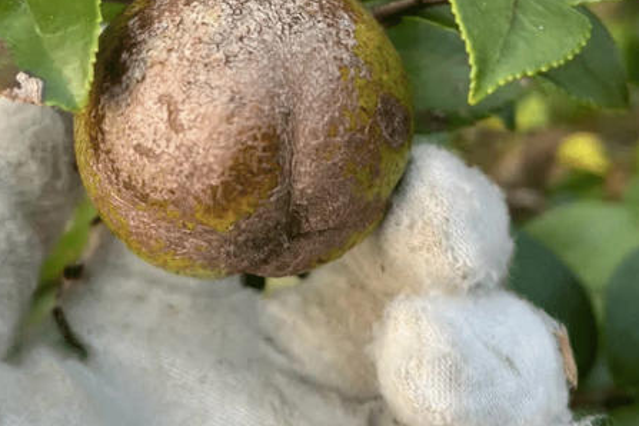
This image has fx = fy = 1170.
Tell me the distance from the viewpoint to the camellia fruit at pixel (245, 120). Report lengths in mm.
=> roughly 136 millimeters
